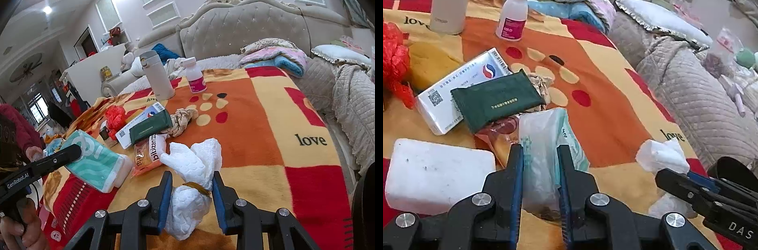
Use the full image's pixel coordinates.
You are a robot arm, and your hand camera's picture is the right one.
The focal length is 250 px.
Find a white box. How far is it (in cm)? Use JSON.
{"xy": [455, 83], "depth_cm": 25.0}
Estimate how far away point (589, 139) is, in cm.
30.3
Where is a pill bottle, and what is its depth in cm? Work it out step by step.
Position in the image: (516, 10)
Edge pixels: (501, 7), (527, 14)
Span in the image = √((527 - 501)² + (14 - 7)²) = 27 px
Actual span ≈ 4.7 cm
Depth = focal length · actual span / span in the image = 250 · 4.7 / 27 = 43.5 cm
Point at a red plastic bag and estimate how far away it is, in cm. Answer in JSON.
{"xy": [386, 54], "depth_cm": 22.1}
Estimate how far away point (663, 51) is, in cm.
122.6
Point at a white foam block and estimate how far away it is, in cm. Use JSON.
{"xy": [439, 176], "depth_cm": 17.2}
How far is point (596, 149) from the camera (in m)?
0.29
